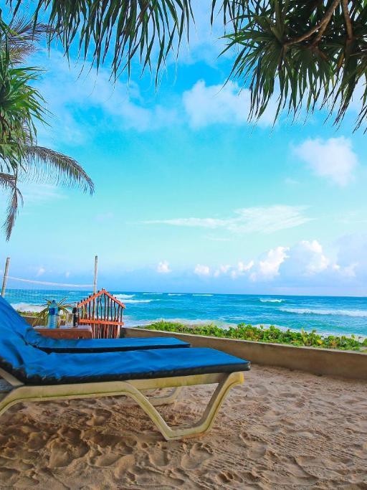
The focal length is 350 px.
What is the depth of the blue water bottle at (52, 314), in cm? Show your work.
Endpoints: (54, 299), (52, 328)
True size ≈ 31.5 cm
Size in the image = sqrt((54 - 52)^2 + (328 - 299)^2) = 29 px
Depth = focal length * true size / size in the image = 350 * 31.5 / 29 = 380.2 cm
